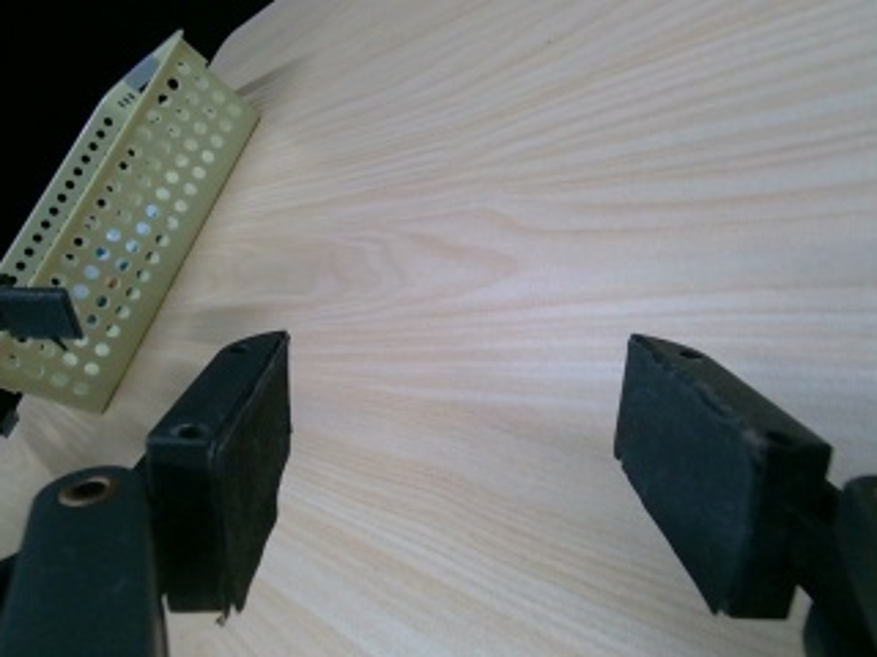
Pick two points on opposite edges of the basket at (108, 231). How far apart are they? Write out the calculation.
Actual span ≈ 27.3 cm
Edge pixels: (23, 391), (201, 55)
Span in pixels = sqrt((201 - 23)^2 + (391 - 55)^2) = 380 px
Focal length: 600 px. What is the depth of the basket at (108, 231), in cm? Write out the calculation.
Depth = focal length * actual span / span in pixels = 600 * 27.3 / 380 = 43.1 cm
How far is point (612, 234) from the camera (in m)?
0.184
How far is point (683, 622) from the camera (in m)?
0.124
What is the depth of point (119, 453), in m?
0.374
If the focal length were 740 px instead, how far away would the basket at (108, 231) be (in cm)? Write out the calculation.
Depth = focal length * actual span / span in pixels = 740 * 27.3 / 380 = 53.2 cm
